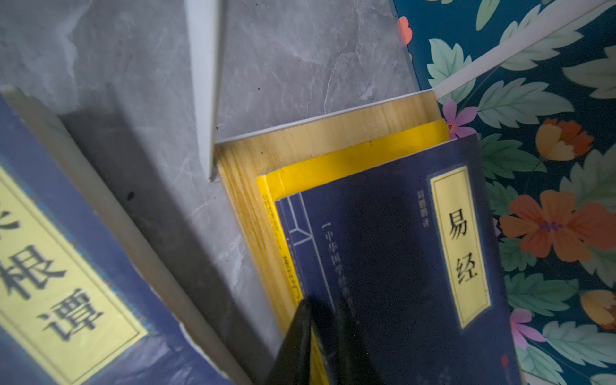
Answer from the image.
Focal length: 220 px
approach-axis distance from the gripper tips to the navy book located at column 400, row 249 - 26 millimeters
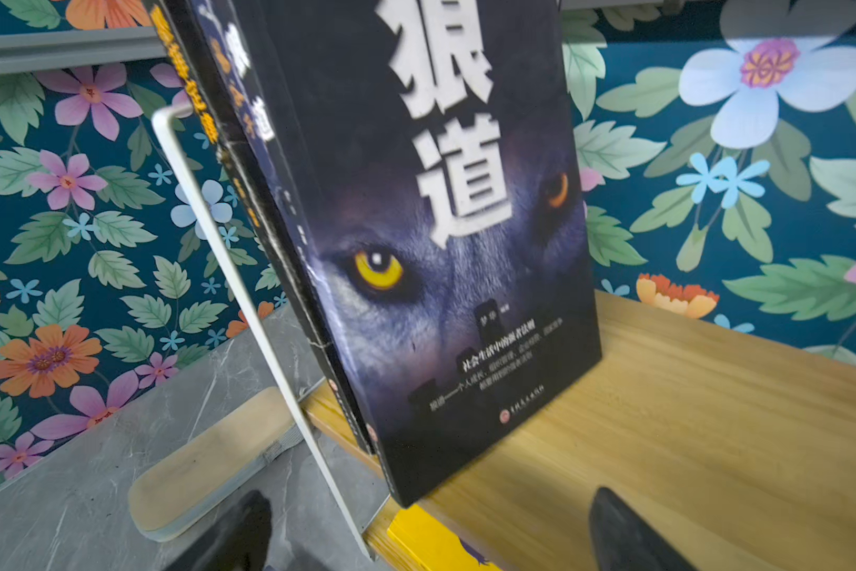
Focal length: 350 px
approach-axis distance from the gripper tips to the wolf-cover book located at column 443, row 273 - 86 millimeters
